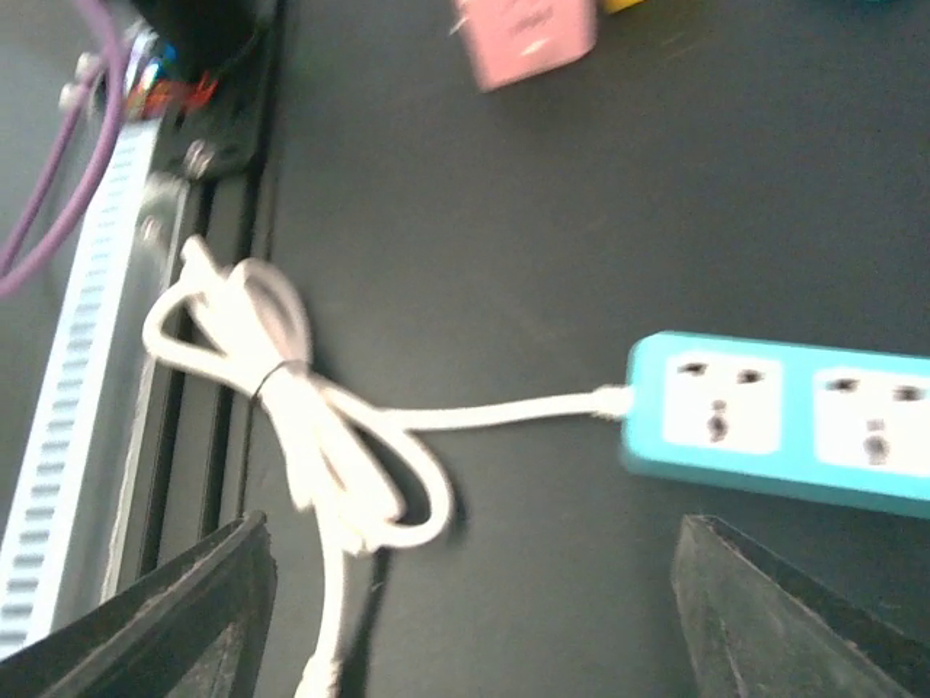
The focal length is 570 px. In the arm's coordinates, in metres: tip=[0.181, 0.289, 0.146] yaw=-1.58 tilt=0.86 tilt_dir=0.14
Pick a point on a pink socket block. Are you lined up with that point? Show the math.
Pink socket block: pixel (518, 39)
Spot straight below the gripper: (536, 570)
Error right in the image ≈ 0.005 m, after correcting for the viewing angle (in raw pixels, the point is left of the landing spot)
Error up in the image ≈ 0.253 m
Image right, in the arm's axes = (cos(yaw), sin(yaw)) = (cos(-1.58), sin(-1.58)) = (-0.009, -1.000)
Image up, in the arm's axes = (-sin(yaw), cos(yaw)) = (1.000, -0.009)
Move = error right × image right + error up × image up = 0.005 × (-0.009, -1.000) + 0.253 × (1.000, -0.009) = (0.253, -0.007) m
New position = tip + move = (0.181, 0.289) + (0.253, -0.007) = (0.434, 0.282) m
Length of the move = √(0.253² + (-0.007)²) = 0.253 m
Lined up (within 0.02 m)? 0.253 ≥ 0.02, so no
